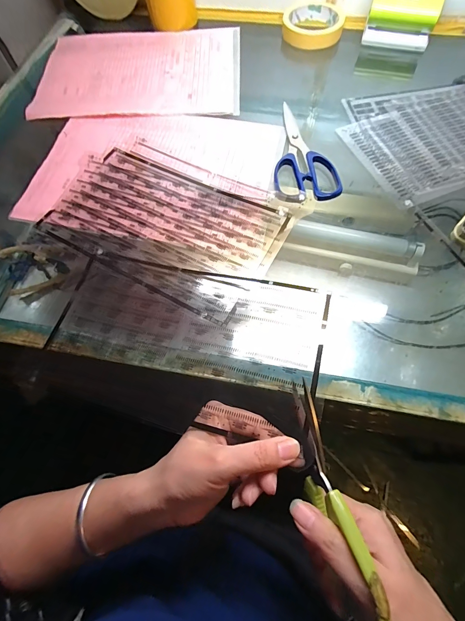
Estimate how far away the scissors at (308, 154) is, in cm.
37.9
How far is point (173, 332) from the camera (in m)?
0.267
